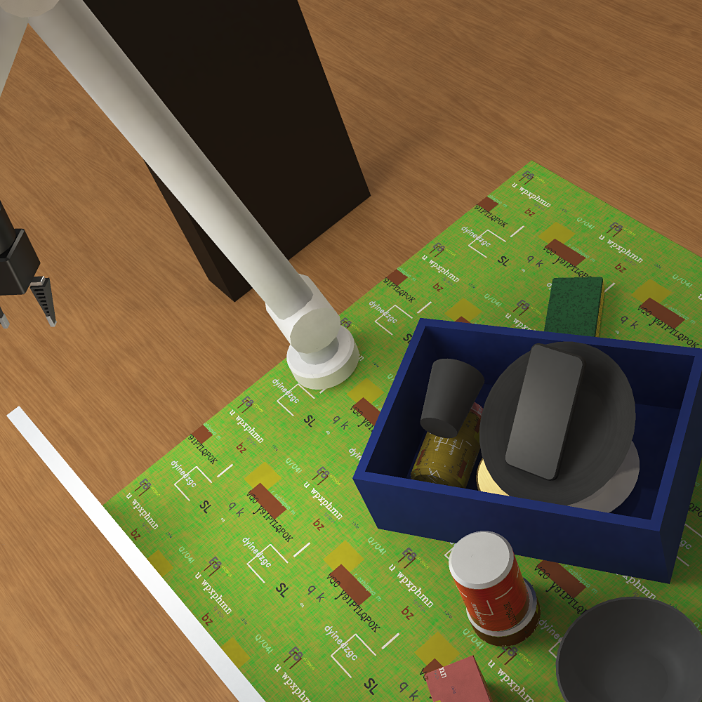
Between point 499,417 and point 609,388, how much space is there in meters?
0.149

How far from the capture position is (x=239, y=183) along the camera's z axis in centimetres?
272.4

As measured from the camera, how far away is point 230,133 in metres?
2.643

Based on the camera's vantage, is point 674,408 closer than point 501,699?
No

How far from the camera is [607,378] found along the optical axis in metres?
1.537

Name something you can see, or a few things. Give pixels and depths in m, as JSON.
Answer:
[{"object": "sponge", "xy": [575, 306], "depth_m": 1.779}]

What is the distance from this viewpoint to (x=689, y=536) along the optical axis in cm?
153.8

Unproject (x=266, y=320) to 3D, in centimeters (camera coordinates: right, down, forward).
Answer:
(-18.7, -6.7, 283.0)

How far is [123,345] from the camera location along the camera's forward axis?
2.908 m

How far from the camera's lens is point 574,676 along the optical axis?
56.89 inches

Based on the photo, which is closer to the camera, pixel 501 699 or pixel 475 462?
pixel 501 699

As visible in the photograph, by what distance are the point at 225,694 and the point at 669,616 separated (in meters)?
1.057

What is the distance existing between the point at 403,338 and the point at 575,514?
48.8 cm

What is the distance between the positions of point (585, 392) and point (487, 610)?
0.974 feet

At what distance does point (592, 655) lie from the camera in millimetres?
1466

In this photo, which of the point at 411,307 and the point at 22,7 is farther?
the point at 411,307

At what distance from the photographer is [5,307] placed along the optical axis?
311.0 centimetres

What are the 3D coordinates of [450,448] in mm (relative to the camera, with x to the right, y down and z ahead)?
(126, 125, 1629)
